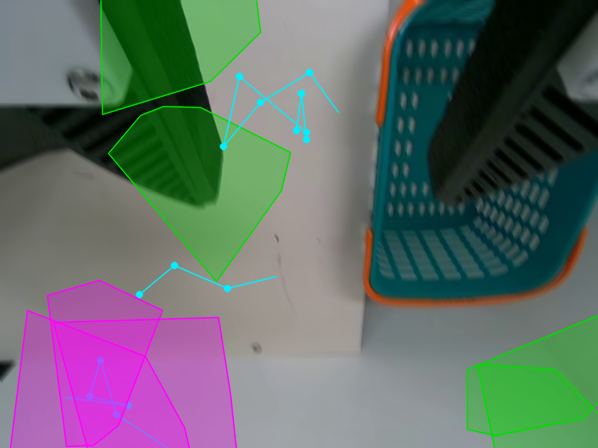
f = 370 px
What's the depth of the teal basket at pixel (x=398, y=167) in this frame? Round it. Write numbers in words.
Fifty-six centimetres.
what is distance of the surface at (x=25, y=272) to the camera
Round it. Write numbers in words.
Fifty-one centimetres.
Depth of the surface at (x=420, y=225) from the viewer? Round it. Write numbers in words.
Sixty centimetres.
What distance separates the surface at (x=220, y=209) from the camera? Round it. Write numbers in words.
Forty-seven centimetres.
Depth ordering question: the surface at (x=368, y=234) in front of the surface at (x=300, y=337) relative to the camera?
Yep.
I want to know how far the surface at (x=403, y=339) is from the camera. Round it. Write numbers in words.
Sixty centimetres.
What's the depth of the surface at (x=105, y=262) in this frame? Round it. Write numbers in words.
Fifty centimetres.
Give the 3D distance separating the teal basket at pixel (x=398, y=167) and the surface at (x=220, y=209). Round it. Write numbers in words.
Twenty-eight centimetres.
